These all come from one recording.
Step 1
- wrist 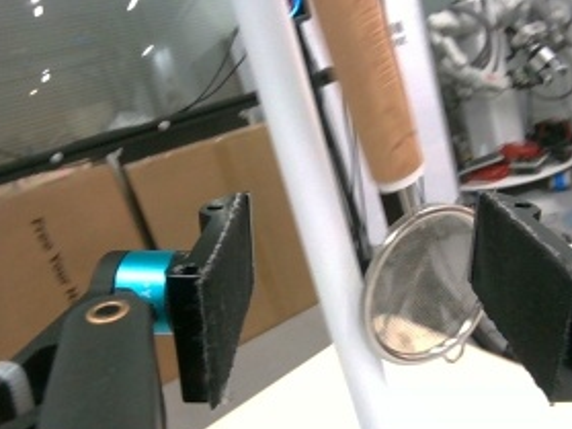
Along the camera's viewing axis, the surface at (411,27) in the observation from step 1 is 2.20 m out.
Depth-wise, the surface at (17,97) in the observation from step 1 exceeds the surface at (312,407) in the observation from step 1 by 1.96 m.
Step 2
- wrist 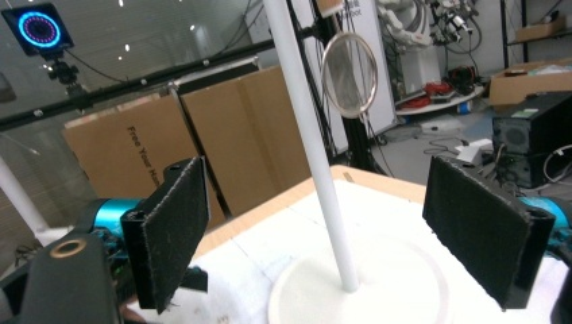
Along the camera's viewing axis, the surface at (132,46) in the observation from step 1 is 2.69 m out.
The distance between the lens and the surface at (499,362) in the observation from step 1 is 0.48 m.
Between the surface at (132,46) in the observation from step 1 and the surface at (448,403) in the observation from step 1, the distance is 2.76 m.
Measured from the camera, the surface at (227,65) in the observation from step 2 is 2.11 m away.
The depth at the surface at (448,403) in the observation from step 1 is 0.44 m.
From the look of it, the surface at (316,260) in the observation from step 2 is 0.41 m from the camera.
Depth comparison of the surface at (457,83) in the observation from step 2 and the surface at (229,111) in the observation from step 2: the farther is the surface at (457,83) in the observation from step 2.
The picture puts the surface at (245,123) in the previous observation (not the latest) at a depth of 2.08 m.
